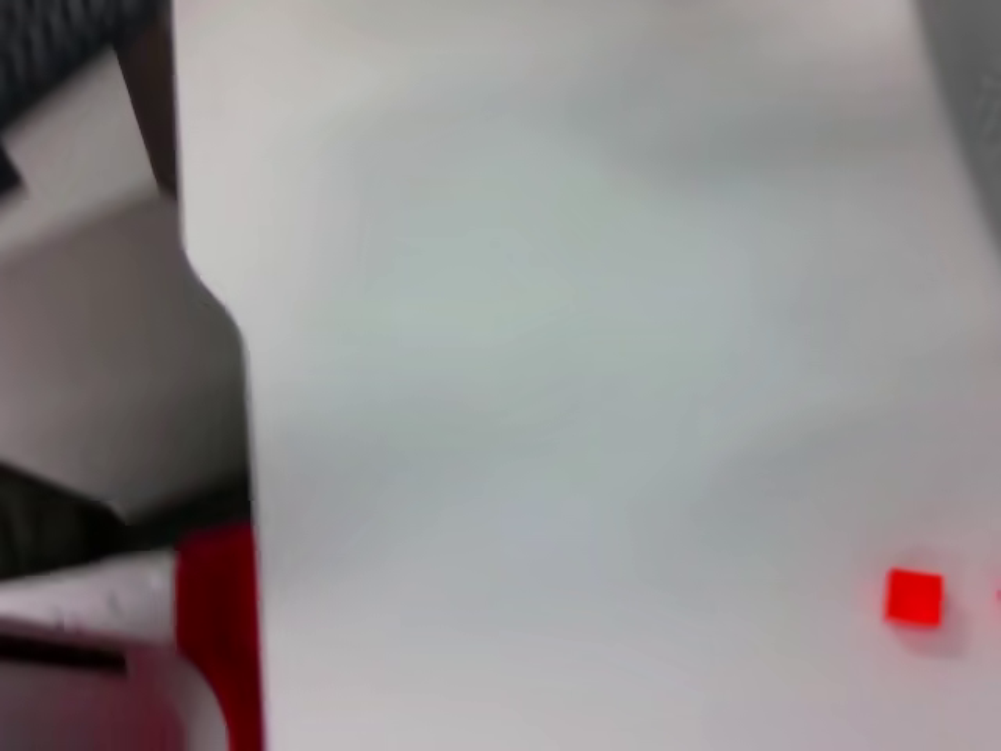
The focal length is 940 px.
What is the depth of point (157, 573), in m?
0.854
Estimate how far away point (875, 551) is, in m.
0.305
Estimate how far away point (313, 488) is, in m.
0.348
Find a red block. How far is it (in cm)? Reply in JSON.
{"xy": [915, 593], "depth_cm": 29.2}
